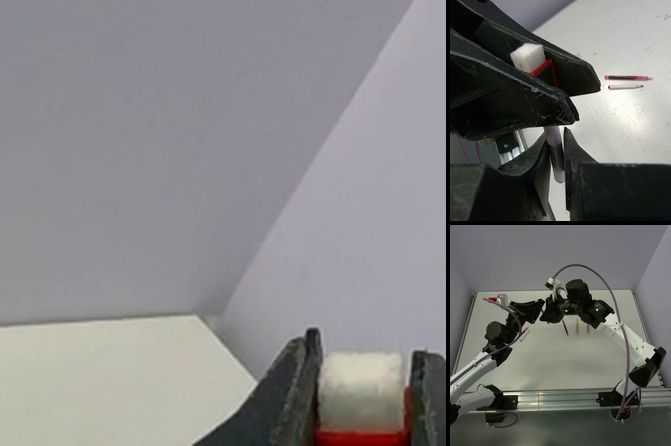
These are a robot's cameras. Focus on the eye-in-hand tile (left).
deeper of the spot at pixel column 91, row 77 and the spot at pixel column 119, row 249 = spot at pixel column 119, row 249
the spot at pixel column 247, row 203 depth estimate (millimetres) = 932
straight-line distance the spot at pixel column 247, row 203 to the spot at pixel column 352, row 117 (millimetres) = 138
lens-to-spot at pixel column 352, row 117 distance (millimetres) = 930
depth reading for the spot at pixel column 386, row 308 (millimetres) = 891
